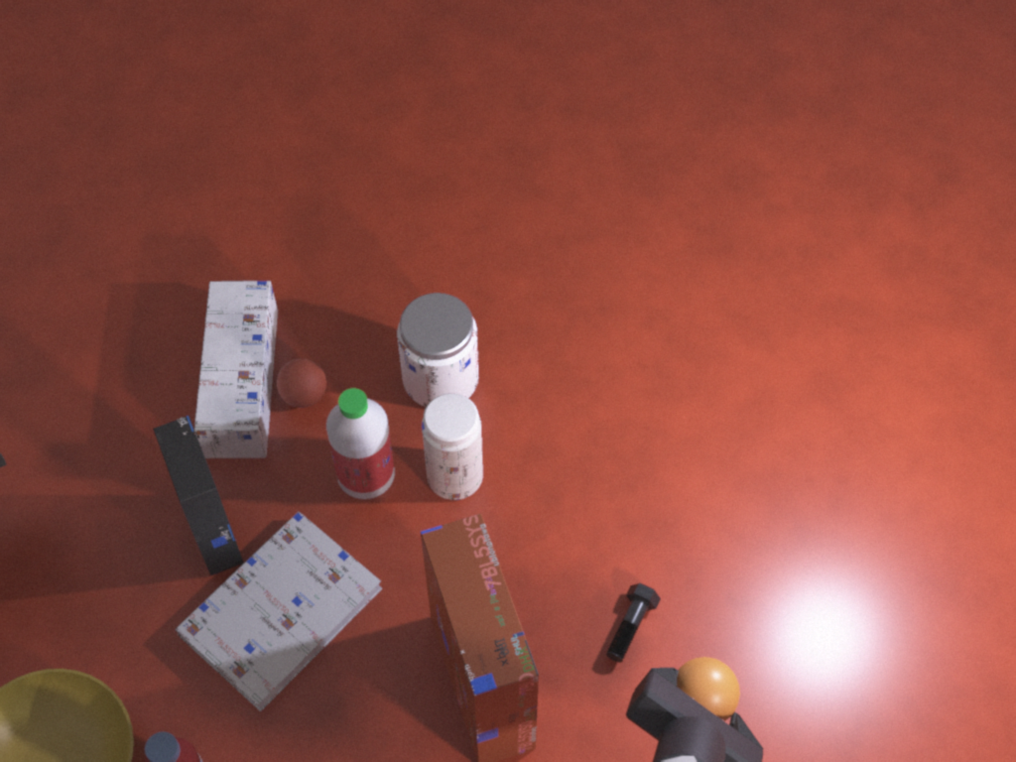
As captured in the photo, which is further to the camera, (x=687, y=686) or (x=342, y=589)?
(x=342, y=589)

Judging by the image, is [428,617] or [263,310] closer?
[428,617]

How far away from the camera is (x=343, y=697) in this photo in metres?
1.66

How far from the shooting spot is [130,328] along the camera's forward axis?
1.89 m

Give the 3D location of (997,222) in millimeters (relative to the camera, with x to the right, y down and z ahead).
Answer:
(610, -197, 1963)

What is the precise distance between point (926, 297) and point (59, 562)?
106.0 centimetres

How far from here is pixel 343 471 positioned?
1727 mm

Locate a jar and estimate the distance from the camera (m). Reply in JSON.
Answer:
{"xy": [438, 347], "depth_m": 1.729}

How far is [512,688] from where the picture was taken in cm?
144.2

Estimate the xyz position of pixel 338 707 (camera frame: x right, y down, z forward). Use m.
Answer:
(-0.177, 0.343, 1.652)

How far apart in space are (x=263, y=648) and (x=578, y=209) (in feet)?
2.24

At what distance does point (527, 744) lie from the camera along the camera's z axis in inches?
63.24

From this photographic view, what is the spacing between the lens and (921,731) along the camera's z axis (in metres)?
1.64

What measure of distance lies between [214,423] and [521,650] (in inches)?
19.46

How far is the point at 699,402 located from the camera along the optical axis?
183.5 centimetres

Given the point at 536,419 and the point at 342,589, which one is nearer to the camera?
the point at 342,589

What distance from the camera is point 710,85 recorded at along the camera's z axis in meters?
2.08

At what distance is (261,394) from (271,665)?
1.006 ft
